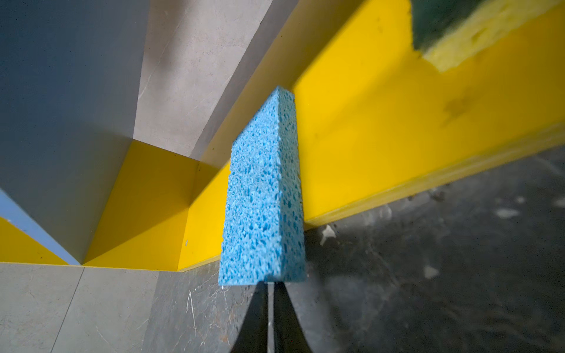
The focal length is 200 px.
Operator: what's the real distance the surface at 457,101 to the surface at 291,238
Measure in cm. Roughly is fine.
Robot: 8
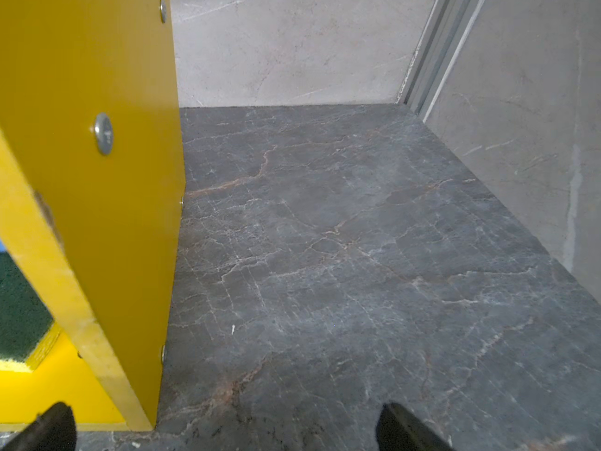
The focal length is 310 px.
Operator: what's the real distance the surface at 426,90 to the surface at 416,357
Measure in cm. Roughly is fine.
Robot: 38
